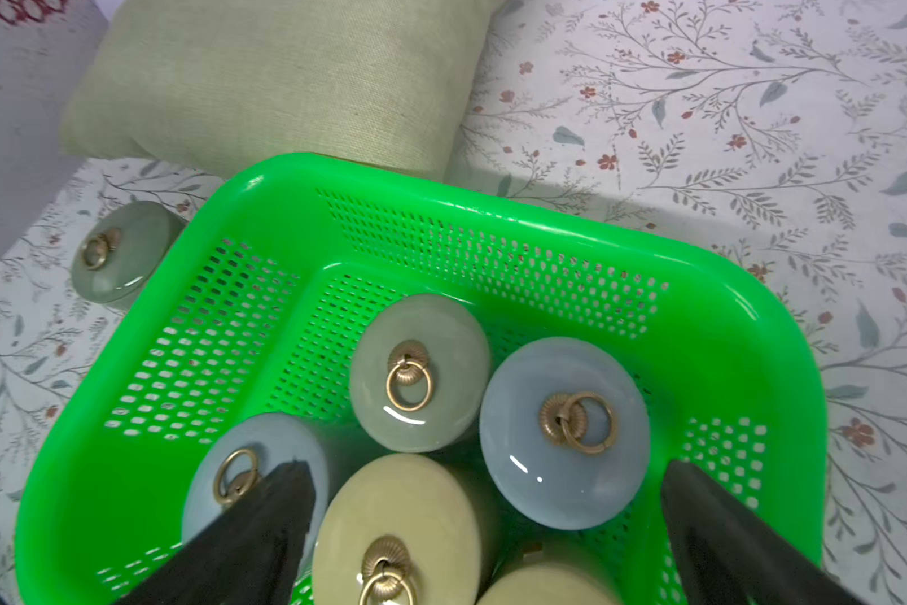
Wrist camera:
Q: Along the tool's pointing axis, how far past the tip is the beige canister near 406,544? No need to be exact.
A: Approximately 37 millimeters
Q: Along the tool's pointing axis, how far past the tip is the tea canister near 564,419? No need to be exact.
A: Approximately 61 millimeters
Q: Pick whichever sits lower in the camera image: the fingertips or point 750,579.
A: Point 750,579
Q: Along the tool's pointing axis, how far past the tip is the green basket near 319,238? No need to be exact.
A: Approximately 235 millimeters
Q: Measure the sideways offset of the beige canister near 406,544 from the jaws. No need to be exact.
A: Left 36 millimeters
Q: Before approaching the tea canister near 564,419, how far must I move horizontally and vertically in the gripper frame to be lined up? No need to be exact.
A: Right 34 millimeters; down 43 millimeters
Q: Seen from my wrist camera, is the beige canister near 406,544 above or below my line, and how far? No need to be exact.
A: Down 89 millimeters
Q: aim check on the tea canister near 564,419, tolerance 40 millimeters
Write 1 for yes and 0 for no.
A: 0
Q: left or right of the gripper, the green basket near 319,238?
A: Left
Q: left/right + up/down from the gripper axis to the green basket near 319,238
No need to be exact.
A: Left 144 millimeters; down 33 millimeters
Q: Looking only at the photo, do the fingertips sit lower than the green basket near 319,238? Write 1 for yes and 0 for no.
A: 1
